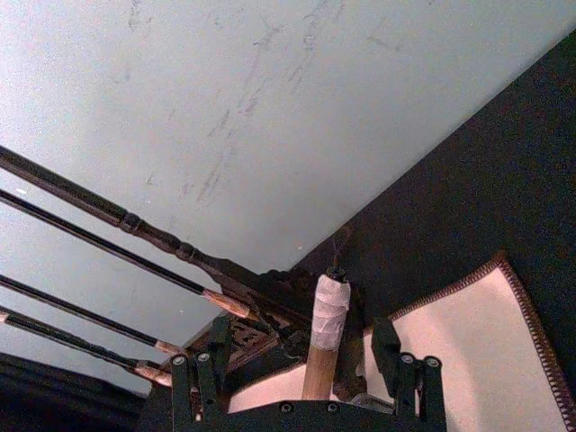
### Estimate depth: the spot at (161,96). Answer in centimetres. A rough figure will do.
34 centimetres

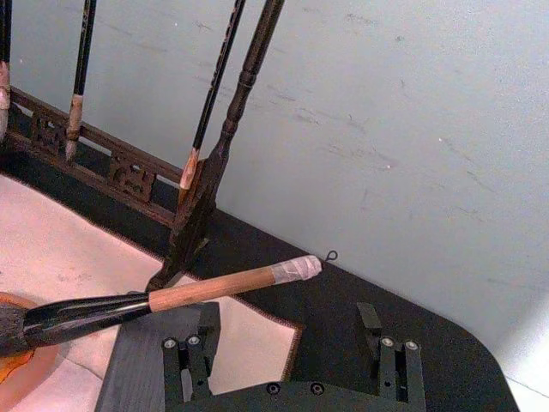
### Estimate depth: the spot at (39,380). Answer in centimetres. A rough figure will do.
22 centimetres

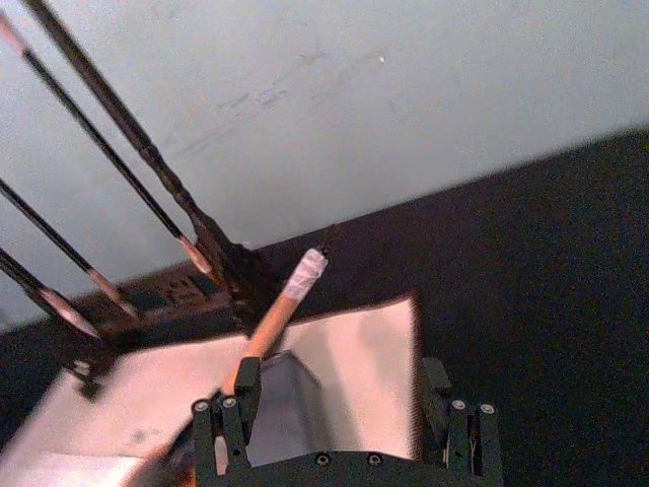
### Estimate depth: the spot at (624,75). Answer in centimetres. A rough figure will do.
35 centimetres

